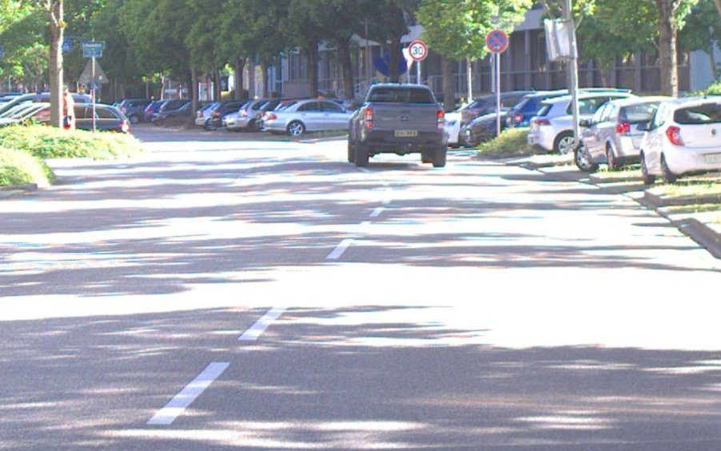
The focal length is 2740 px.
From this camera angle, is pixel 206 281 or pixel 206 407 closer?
pixel 206 407

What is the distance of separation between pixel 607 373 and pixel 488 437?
3.16 metres

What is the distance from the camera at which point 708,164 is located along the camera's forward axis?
1781 inches

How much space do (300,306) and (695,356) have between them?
4265 mm

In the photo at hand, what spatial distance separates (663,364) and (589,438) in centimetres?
359

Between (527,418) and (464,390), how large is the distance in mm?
1292

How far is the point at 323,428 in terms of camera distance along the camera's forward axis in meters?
12.8

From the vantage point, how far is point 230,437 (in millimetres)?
12465

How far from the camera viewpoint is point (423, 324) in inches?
743

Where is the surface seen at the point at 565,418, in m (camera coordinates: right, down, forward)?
(0.98, 0.92, 13.28)

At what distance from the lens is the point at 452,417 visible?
13.2m

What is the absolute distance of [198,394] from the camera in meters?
14.2

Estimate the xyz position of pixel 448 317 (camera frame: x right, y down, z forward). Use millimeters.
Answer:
(623, 646, 19402)

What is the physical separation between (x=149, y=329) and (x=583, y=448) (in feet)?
22.2

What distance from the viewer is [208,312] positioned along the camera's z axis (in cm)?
1990

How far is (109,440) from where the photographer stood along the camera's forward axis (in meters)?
12.3

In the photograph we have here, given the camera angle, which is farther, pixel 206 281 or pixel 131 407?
pixel 206 281

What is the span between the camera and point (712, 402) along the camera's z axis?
14.1 meters

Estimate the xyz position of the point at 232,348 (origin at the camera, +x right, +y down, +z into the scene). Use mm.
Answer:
(-790, 751, 16861)

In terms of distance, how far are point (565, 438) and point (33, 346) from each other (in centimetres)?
562

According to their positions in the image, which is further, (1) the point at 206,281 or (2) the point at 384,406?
(1) the point at 206,281
